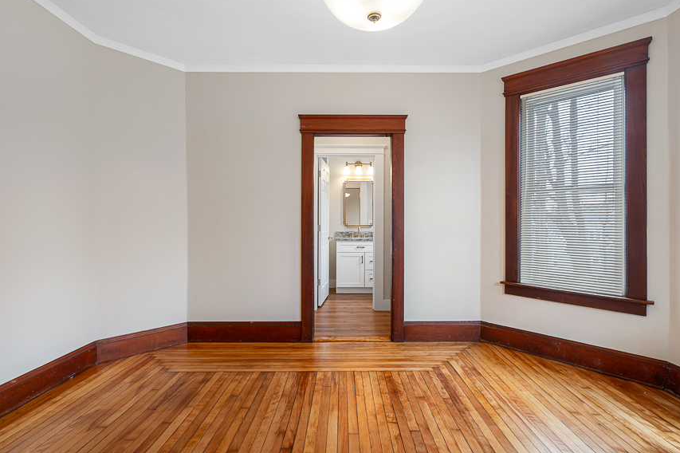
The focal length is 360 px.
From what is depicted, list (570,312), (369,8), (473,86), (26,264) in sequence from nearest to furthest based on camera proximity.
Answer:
(369,8) → (26,264) → (570,312) → (473,86)

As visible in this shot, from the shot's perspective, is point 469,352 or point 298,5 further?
point 469,352

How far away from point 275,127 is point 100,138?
1561mm

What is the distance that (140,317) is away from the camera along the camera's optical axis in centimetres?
344

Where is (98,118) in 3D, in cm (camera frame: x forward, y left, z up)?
(318, 211, 94)

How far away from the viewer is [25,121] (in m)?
2.51

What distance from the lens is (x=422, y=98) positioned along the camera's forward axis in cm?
373

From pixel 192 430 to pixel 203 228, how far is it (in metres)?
2.06

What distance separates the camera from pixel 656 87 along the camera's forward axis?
2.74 metres

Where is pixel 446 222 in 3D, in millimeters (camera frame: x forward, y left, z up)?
(3745, -1109, 37)

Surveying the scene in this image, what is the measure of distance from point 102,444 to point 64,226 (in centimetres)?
171

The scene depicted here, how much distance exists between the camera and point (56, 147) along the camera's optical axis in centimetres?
277

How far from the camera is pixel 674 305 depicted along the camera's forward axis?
8.69 feet

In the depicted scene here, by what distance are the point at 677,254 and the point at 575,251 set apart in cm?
66

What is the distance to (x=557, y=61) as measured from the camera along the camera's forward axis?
322cm

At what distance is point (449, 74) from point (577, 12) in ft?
3.86

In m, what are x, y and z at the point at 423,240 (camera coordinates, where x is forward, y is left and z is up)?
(3.75, -0.88, -0.15)

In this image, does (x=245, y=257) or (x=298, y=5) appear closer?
(x=298, y=5)

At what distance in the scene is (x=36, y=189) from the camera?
103 inches

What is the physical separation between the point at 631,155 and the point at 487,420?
2327mm

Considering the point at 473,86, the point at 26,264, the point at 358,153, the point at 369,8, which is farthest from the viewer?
the point at 358,153

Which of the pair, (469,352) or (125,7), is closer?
(125,7)

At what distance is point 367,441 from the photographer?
6.63 feet
